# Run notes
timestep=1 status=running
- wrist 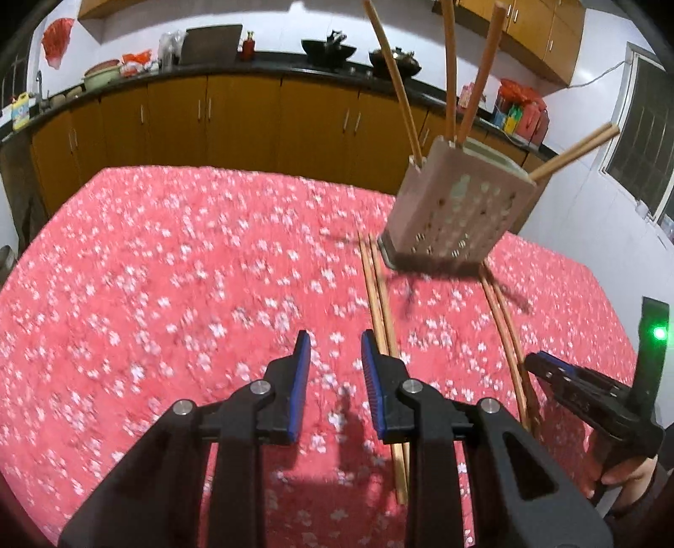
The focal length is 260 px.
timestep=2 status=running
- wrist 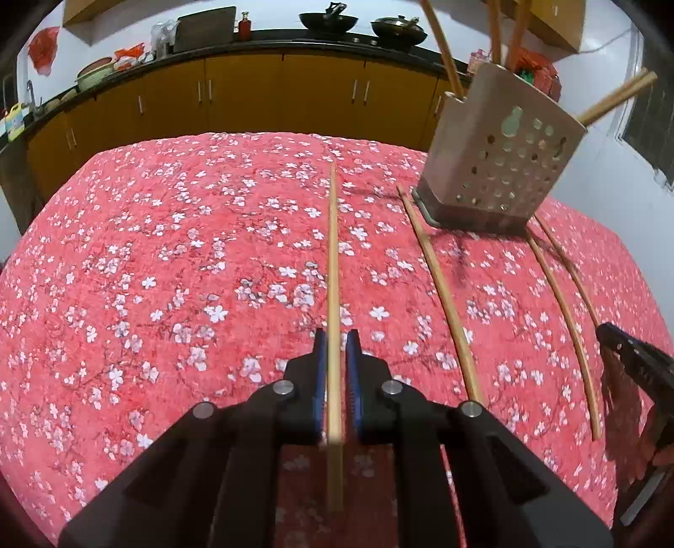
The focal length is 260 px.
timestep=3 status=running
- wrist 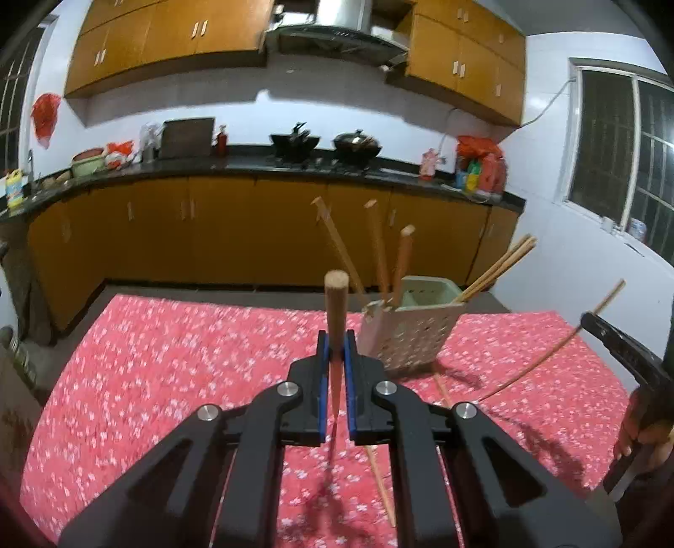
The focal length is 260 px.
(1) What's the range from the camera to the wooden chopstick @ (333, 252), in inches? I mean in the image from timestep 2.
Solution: 6.3 inches.
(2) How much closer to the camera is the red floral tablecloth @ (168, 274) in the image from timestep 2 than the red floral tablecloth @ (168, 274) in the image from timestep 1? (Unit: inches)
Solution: 2.2 inches.
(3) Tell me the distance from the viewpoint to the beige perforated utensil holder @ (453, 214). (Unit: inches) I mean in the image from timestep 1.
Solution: 8.5 inches.
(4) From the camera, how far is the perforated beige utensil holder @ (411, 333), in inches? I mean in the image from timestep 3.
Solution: 12.2 inches.
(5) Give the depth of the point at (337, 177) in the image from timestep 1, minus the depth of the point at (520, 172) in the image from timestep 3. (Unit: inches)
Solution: -8.4 inches.
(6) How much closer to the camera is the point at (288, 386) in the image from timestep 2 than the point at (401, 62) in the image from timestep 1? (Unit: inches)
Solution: 37.1 inches.
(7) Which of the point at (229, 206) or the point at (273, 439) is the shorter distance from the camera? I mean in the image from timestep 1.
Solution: The point at (273, 439).
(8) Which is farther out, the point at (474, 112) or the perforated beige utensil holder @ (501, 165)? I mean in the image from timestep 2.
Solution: The perforated beige utensil holder @ (501, 165).
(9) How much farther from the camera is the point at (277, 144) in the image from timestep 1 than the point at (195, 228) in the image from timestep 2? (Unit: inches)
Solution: 40.1 inches.
